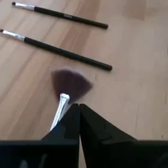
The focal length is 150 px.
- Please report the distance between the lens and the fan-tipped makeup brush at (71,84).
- 14.7 cm.
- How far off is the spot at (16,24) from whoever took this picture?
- 18.3 cm.
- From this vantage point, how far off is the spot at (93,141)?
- 6.8 cm.
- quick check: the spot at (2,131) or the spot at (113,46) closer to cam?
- The spot at (2,131).
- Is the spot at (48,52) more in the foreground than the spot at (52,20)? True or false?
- True.
